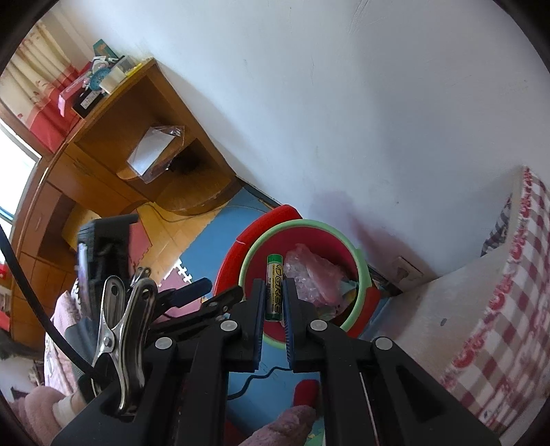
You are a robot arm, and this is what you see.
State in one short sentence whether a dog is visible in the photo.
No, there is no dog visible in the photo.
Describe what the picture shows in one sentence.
A wide-angle view from a black gripper shows a round bin with a green rim and a pinkish plastic bag inside, standing on a blue floor covering near a white wall, with wooden furniture to the left and a checkered cloth to the right.
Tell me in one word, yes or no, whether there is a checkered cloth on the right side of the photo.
Yes
Which is farther out, the point at 274,271 or the spot at pixel 314,162? Use a full sentence.
Comparing how far the point at 274,271 and the spot at pixel 314,162 are from the camera, the farther is the spot at pixel 314,162.
